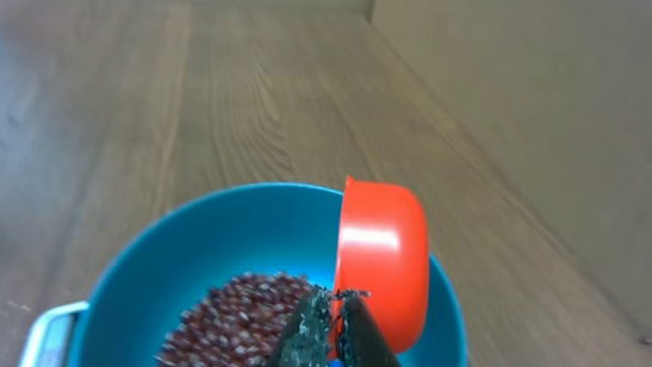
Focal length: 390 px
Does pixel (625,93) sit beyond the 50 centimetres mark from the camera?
No.
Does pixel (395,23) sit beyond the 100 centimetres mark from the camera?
No.
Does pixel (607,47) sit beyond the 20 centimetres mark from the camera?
Yes.
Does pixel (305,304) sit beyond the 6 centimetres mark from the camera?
Yes.
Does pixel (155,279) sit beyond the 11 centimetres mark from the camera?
Yes.
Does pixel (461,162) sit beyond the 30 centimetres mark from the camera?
Yes.
